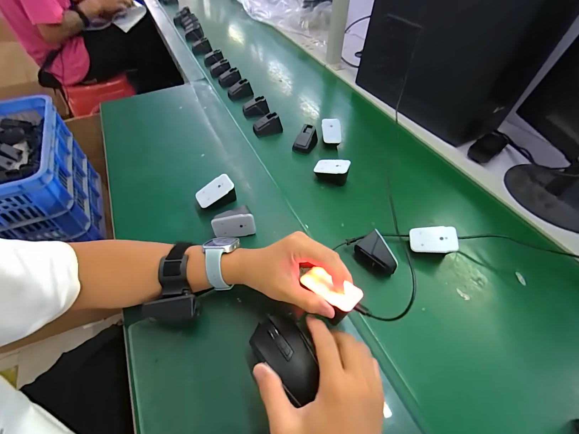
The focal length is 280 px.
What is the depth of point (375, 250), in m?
0.408
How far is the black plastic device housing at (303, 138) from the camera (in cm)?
62.9
